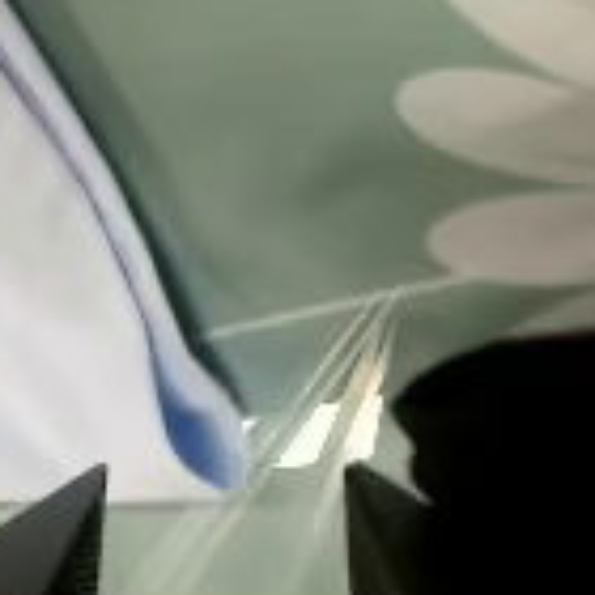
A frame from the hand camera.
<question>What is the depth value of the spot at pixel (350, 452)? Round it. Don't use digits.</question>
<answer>Eight inches</answer>
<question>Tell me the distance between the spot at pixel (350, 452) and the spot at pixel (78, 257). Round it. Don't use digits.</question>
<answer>Three inches</answer>
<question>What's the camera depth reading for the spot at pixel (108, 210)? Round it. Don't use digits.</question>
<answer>Eight inches</answer>
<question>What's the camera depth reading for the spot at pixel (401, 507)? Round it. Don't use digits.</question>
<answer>Seven inches</answer>
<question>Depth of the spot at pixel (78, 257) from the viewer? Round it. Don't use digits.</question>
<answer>Eight inches</answer>
